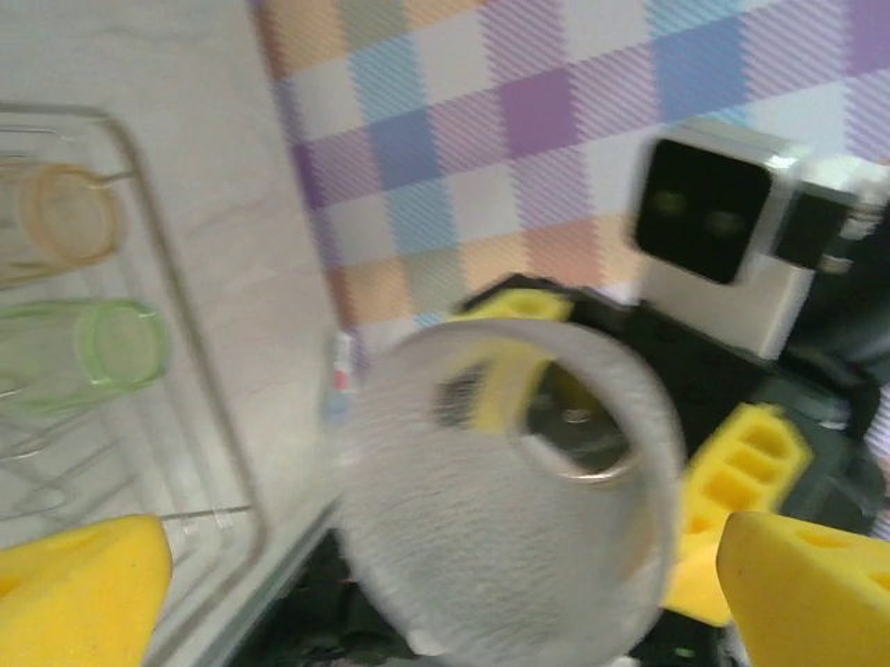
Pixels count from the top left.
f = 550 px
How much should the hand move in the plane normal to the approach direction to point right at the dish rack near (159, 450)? 9.0 in to the left, 8.2 in down.
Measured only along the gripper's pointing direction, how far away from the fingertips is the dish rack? 11.4 in.
